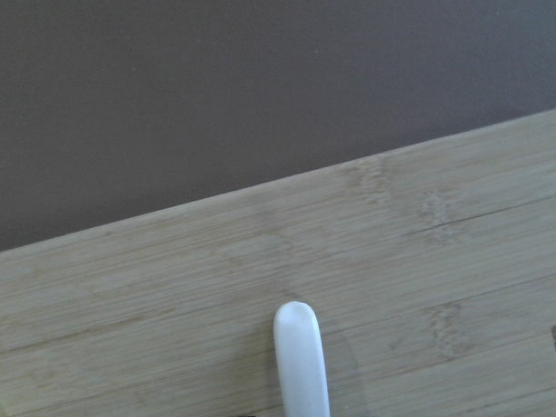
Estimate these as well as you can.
the depth at the surface at [525, 200]?
[a] 25.3 centimetres
[b] 16.8 centimetres
=> b
Say the depth of the surface at [301, 223].
[a] 40.1 centimetres
[b] 62.3 centimetres
[c] 25.8 centimetres
[d] 16.6 centimetres
=> d
What is the distance between the camera and the surface at [490, 193]?
[a] 16.8 centimetres
[b] 29.7 centimetres
=> a
For this image, determine the depth of the surface at [466, 148].
[a] 16.8 centimetres
[b] 4.0 centimetres
[c] 10.4 centimetres
[d] 6.4 centimetres
=> a
Can you tell how far the surface at [511, 273] is from the camera?
[a] 30.5 centimetres
[b] 9.2 centimetres
[c] 16.8 centimetres
[d] 5.1 centimetres
=> c
From where this photo was taken, how far away is the surface at [543, 383]?
[a] 11.1 centimetres
[b] 16.8 centimetres
=> b
Not the pixel distance, the real one: how far is the surface at [466, 148] from the surface at [301, 223]?
[a] 1.3 centimetres
[b] 7.3 centimetres
[c] 4.1 centimetres
[d] 2.3 centimetres
=> b
